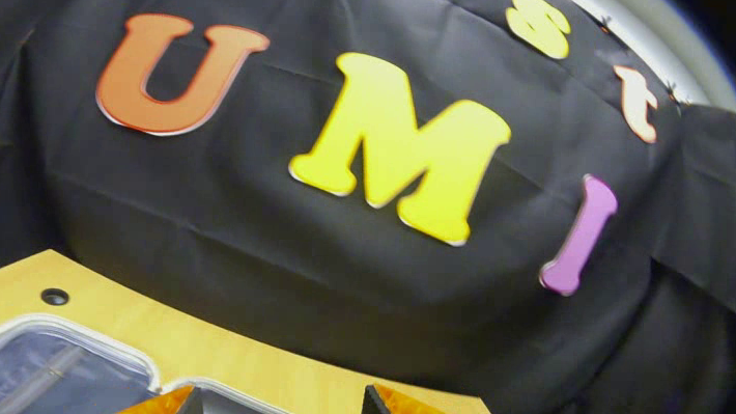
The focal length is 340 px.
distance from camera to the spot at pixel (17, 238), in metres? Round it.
0.43 m
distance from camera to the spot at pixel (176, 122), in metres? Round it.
0.50 m
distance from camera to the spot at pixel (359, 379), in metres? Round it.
0.59 m
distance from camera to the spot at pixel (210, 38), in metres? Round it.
0.51 m
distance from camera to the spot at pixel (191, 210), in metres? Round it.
0.52 m
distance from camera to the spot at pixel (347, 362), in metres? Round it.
0.62 m
